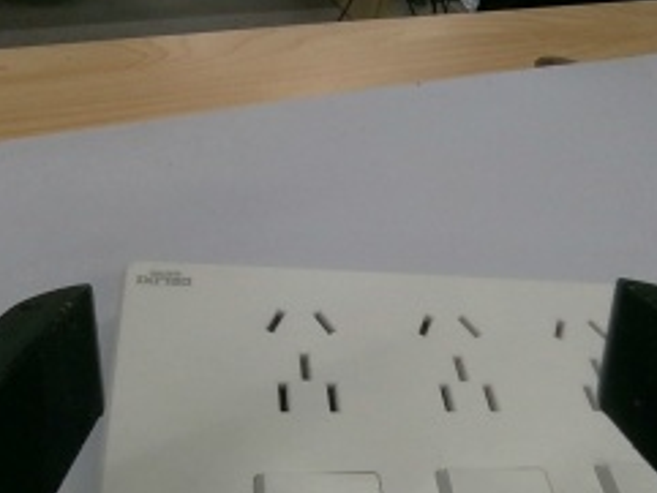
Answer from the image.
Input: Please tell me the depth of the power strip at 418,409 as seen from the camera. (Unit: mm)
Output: roughly 153mm
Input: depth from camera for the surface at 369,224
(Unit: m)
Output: roughly 0.233m
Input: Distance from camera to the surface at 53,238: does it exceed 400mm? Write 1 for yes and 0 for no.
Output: 0
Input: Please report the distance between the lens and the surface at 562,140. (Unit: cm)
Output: roughly 30.7cm
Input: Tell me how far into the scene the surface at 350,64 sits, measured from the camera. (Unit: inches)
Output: roughly 14.0in
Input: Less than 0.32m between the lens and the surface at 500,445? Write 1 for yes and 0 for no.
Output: 1
